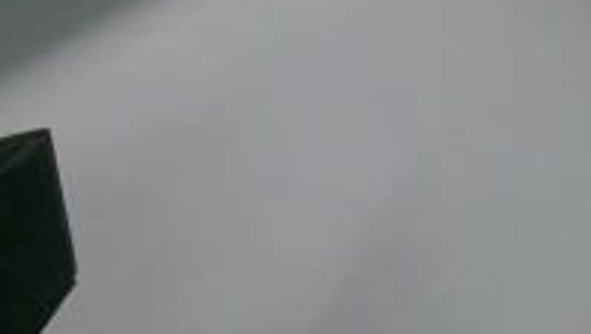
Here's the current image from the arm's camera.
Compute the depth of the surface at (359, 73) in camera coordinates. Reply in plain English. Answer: The camera is 22.9 cm from the surface at (359, 73).
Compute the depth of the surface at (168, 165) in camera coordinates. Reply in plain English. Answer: The camera is 20.3 cm from the surface at (168, 165).
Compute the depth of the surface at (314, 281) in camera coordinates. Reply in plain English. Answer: The camera is 18.1 cm from the surface at (314, 281).
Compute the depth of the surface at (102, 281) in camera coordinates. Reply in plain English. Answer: The camera is 17.9 cm from the surface at (102, 281).
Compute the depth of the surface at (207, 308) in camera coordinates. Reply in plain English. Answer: The camera is 17.5 cm from the surface at (207, 308).
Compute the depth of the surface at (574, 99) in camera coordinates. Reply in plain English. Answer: The camera is 22.6 cm from the surface at (574, 99).
